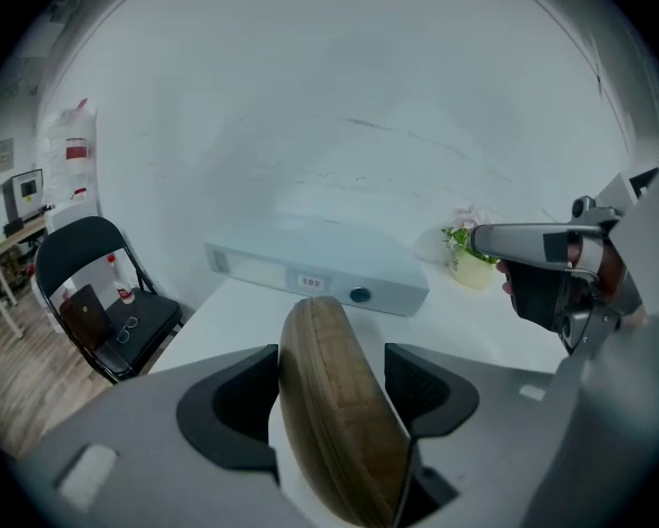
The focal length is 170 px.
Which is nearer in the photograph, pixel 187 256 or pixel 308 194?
pixel 308 194

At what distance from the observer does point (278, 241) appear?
246 mm

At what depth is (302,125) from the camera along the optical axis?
32.5cm

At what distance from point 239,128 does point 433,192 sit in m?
0.515

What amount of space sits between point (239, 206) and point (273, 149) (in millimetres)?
174

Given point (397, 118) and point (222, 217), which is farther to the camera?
point (222, 217)

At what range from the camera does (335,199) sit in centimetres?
40.1

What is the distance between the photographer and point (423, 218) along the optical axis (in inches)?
15.95

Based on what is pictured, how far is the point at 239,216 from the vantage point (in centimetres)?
43.1

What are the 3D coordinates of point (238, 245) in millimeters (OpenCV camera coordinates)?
(-125, -26, 216)

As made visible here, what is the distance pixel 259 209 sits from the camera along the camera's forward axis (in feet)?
1.382

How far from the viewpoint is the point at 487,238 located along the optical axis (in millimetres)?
99

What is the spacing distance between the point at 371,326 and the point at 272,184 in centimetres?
39.1

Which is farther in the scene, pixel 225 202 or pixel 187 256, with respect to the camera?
pixel 187 256

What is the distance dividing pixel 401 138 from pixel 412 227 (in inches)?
8.86

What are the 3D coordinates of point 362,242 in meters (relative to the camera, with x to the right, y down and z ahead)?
(0.061, -0.041, 0.307)

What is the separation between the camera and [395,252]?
0.940ft
